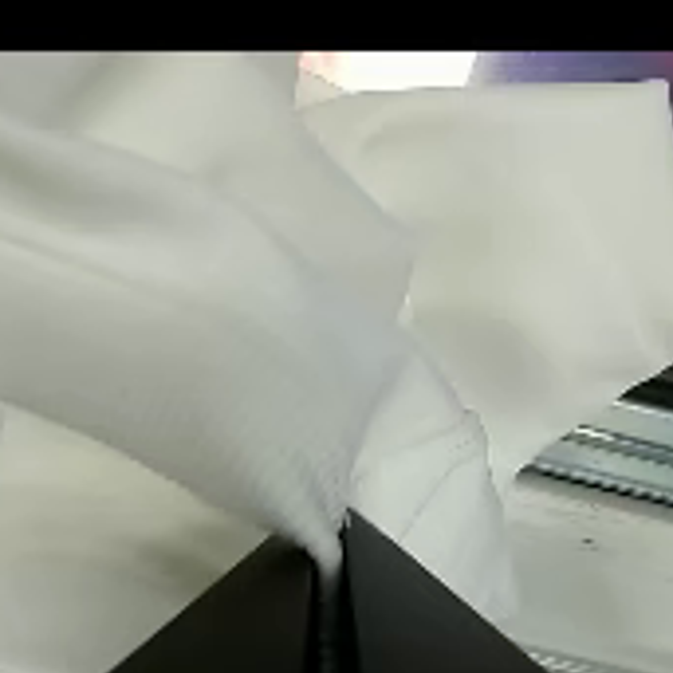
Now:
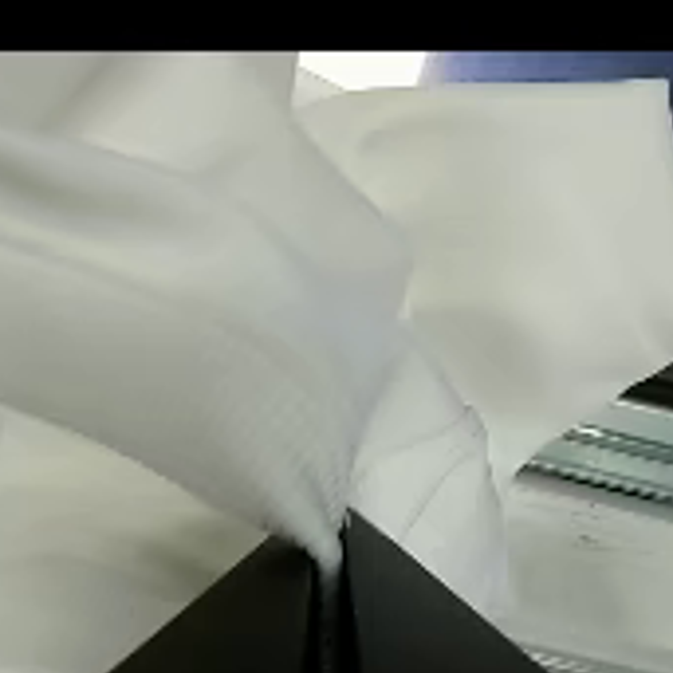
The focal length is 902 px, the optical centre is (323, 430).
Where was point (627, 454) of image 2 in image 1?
[623, 454]
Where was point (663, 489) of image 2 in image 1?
[659, 490]
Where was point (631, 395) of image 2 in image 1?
[632, 396]
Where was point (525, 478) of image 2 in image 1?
[525, 479]
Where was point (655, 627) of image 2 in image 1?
[655, 629]
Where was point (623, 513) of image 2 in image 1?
[621, 513]
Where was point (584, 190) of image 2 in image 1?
[584, 191]
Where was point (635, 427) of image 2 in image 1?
[633, 427]
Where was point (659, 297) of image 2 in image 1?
[659, 297]
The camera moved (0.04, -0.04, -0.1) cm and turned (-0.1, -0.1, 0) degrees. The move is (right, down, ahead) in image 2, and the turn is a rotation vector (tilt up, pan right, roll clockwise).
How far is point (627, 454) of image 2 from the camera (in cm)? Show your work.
Match in image 1: (623, 454)
Lens distortion: small
With the camera's turn undone = (623, 454) rotated by (0.1, 0.1, 0) degrees = (625, 452)
Shift in x = 625 − 627 = -2 px, too small to triangulate
Estimated depth ≈ 36.2 cm
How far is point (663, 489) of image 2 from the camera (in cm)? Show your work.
Match in image 1: (659, 490)
Lens distortion: small
With the camera's turn undone = (659, 490) rotated by (0.1, 0.1, 0) degrees = (661, 488)
Shift in x = 661 − 663 = -2 px, too small to triangulate
Estimated depth ≈ 36.7 cm
